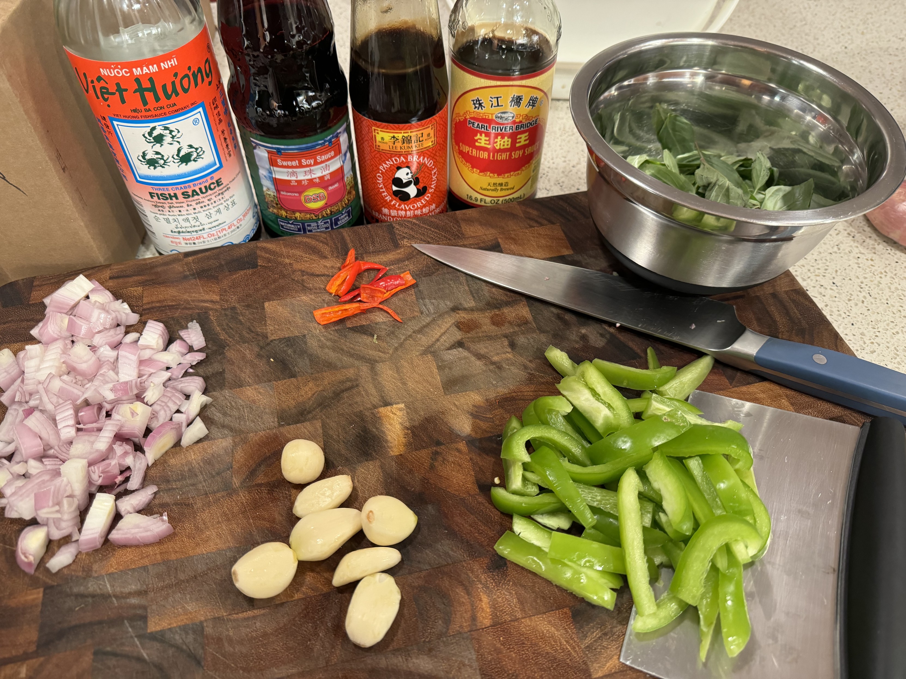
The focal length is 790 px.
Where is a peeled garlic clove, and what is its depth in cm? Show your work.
Pixel: (372, 609)
Endpoints: (358, 645), (386, 573)
Size in the image = sqrt((386 - 358)^2 + (645 - 573)^2) = 77 px
True size ≈ 3.2 cm
Distance = focal length * true size / size in the image = 790 * 3.2 / 77 = 32.8 cm
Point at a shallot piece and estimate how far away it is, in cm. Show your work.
Pixel: (141, 529)
Endpoints: (107, 536), (172, 526)
Size in the image = sqrt((172 - 107)^2 + (536 - 526)^2) = 66 px
True size ≈ 3.0 cm
Distance = focal length * true size / size in the image = 790 * 3.0 / 66 = 35.9 cm
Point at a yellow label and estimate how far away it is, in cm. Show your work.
Pixel: (496, 135)
Endpoints: (487, 204), (506, 77)
Size in the image = sqrt((506 - 487)^2 + (204 - 77)^2) = 128 px
True size ≈ 7.4 cm
Distance = focal length * true size / size in the image = 790 * 7.4 / 128 = 45.7 cm
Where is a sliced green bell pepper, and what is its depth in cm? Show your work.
Pixel: (635, 543)
Endpoints: (626, 471), (644, 614)
Size in the image = sqrt((644 - 626)^2 + (614 - 471)^2) = 144 px
True size ≈ 6.1 cm
Distance = focal length * true size / size in the image = 790 * 6.1 / 144 = 33.5 cm
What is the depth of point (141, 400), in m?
0.399
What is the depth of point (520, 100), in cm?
43.4
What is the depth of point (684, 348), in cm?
42.4
